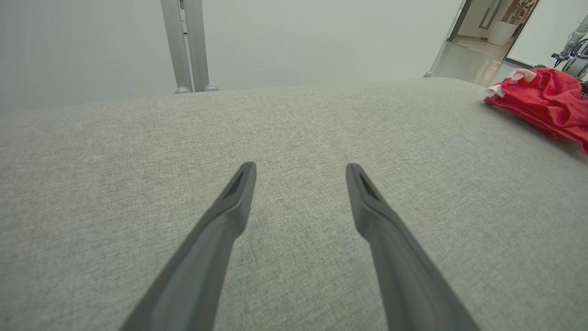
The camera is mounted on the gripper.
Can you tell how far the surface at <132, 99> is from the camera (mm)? The depth is 244 millimetres.
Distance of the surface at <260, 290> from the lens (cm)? Estimated at 10.2 centimetres.
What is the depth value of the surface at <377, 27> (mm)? Its depth is about 713 millimetres.
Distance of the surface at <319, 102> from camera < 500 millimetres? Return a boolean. true
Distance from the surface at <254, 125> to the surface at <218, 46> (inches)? Roughly 17.0 inches.
